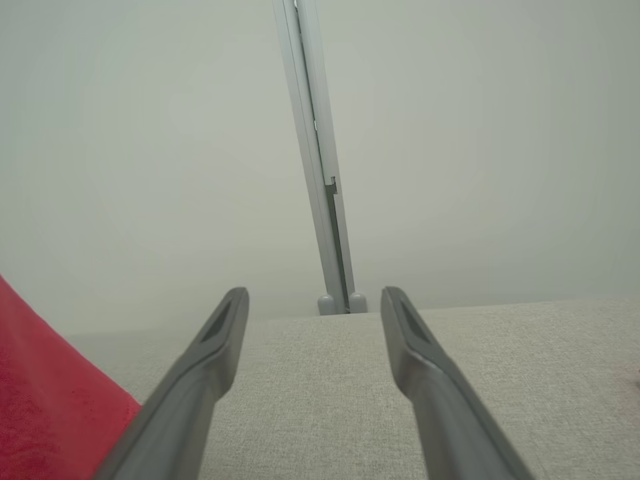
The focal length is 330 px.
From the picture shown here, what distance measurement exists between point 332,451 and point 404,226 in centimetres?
50.7

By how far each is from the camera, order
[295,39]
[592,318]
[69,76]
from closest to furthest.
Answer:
[592,318] → [295,39] → [69,76]

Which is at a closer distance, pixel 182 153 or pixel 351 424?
pixel 351 424

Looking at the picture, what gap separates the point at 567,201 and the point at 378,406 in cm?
56.4

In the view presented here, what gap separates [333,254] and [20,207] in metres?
0.782

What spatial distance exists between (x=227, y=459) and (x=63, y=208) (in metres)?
0.808

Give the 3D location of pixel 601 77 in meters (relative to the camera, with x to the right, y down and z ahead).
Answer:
(0.444, -0.257, 0.536)

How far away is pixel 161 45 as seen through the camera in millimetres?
634

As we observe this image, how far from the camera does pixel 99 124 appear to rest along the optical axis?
69.5 cm

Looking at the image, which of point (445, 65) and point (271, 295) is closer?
point (445, 65)

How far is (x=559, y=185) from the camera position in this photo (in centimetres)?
59.5

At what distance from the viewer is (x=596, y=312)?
338 mm

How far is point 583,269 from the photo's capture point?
632mm

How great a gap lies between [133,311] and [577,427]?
0.919 m

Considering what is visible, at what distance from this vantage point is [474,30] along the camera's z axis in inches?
21.60

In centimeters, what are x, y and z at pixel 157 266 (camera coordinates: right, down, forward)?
(-39.6, 6.5, 78.4)

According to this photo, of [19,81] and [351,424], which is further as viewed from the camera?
[19,81]

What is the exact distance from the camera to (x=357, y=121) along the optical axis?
62.0cm

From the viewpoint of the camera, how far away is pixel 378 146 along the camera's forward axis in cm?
62.7

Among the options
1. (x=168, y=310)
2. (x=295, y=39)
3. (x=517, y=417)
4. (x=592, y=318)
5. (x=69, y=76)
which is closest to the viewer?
(x=517, y=417)

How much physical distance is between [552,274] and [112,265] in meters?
0.987

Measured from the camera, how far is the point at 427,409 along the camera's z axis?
70mm

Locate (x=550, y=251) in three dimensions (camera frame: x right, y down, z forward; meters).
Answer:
(0.437, 0.023, 0.633)
